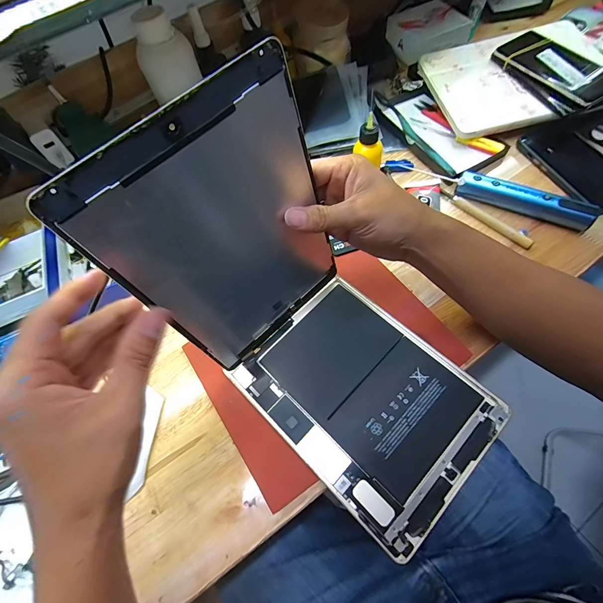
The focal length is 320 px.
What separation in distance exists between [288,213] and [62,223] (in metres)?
0.15

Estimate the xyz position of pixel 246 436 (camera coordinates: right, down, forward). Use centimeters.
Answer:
(-5.4, 13.3, 31.5)

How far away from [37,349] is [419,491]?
0.30 m

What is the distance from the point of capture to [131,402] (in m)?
0.18

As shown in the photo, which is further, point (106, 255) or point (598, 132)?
point (598, 132)

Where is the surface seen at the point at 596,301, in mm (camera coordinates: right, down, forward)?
(256, 0, 279)

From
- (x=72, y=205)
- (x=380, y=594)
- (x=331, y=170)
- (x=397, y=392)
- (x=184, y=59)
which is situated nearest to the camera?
(x=72, y=205)

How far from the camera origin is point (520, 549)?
36.0 centimetres

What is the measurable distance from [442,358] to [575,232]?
240 mm

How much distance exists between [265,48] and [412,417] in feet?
1.02

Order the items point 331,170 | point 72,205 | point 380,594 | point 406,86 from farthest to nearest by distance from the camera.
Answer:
1. point 406,86
2. point 380,594
3. point 331,170
4. point 72,205

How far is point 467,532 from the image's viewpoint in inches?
15.09

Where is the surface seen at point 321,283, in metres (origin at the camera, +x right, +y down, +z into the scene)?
(0.022, -0.020, 0.361)

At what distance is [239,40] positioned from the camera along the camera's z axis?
1.657 ft

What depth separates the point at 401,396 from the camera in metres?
0.32

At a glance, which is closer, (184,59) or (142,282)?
(142,282)

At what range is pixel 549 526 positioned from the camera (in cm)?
37.4

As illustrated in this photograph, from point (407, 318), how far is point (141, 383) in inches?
10.93

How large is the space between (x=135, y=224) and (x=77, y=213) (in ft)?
0.10

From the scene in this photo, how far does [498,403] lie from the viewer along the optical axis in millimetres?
302

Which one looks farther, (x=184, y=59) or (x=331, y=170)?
(x=184, y=59)

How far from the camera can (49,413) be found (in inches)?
6.22

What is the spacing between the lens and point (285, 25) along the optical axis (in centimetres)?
52.1
